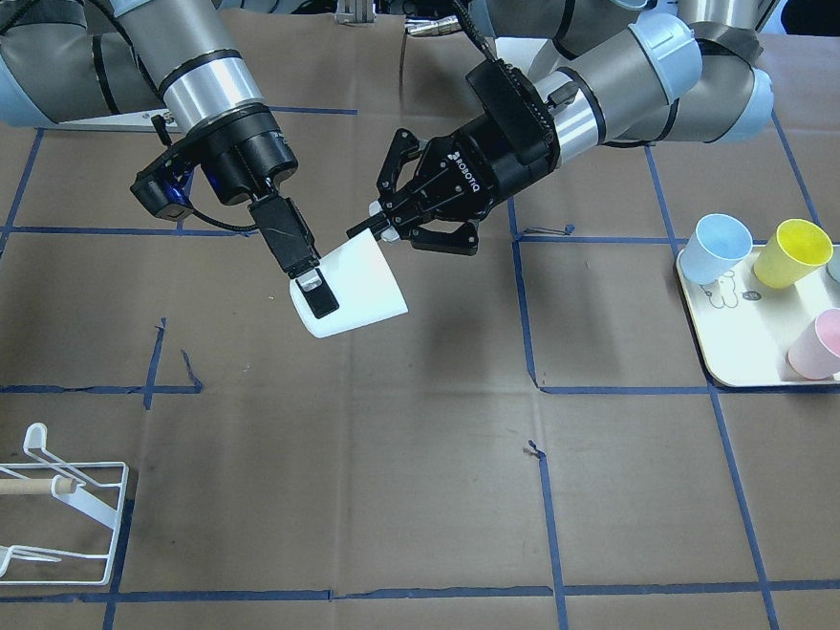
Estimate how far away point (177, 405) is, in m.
0.833
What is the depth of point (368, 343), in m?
0.883
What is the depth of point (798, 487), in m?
0.819
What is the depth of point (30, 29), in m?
0.597
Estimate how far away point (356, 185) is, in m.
1.018
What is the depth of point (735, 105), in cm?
65.9
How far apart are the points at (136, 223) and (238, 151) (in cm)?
49.1
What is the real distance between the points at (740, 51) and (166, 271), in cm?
74.6
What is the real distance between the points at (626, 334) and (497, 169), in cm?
45.3
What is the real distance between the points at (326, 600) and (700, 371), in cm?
55.8
